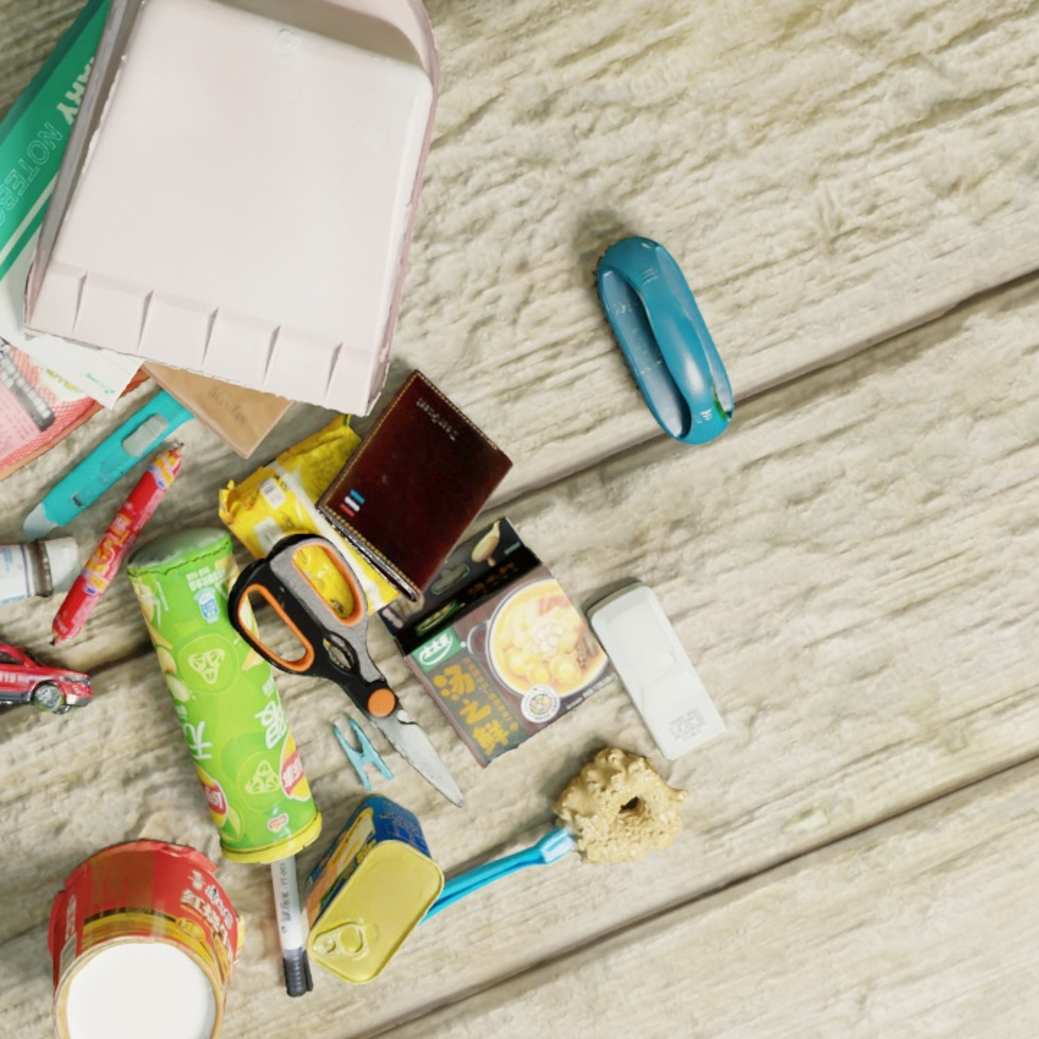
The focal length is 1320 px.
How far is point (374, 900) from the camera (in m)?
0.872
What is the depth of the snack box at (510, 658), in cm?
89.4
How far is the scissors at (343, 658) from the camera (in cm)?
86.0
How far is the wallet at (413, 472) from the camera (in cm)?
85.0
